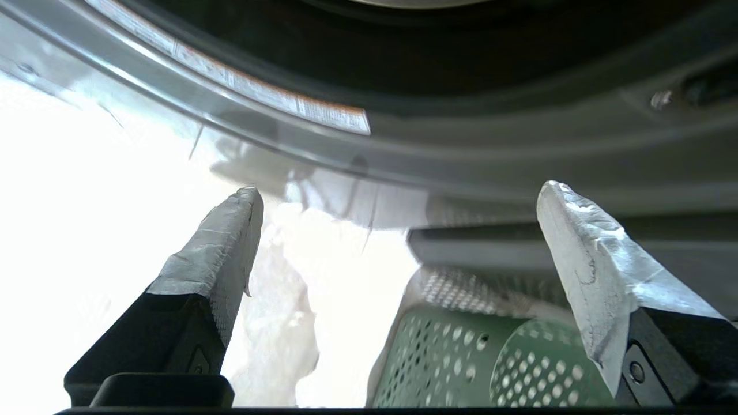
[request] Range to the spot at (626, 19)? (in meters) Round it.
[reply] approximately 0.21 m
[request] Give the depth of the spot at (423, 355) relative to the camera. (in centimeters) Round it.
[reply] approximately 65 cm
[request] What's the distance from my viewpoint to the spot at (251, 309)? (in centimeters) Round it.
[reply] approximately 64 cm
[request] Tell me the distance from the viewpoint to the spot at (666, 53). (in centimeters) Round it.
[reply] approximately 21 cm
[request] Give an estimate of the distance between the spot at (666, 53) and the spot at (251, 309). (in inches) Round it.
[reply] approximately 25 in
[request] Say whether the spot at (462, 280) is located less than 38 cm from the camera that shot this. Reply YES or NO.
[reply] NO
